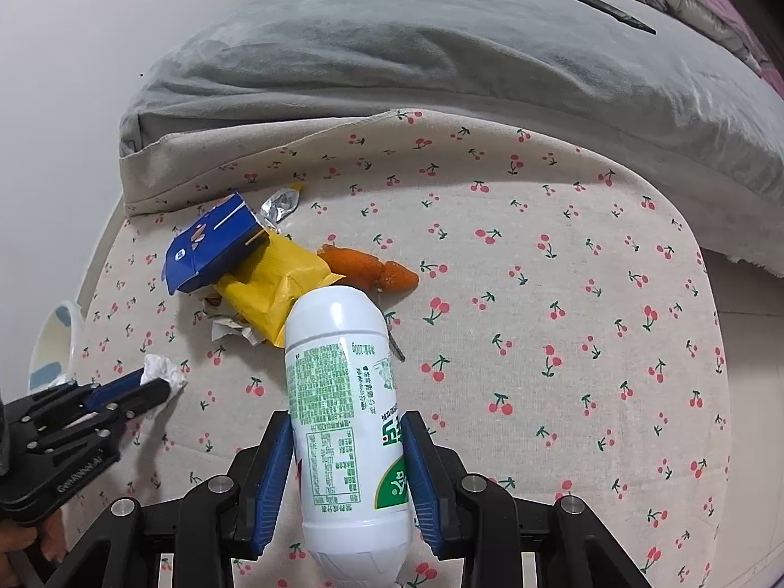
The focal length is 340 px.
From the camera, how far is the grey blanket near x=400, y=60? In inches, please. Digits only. 7.0
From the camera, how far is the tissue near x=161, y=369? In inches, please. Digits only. 8.5
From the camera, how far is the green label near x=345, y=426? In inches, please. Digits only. 3.8
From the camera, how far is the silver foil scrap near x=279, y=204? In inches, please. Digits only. 10.2
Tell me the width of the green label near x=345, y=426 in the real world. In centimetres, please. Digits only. 3.1
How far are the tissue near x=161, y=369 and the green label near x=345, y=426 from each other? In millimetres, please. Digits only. 179
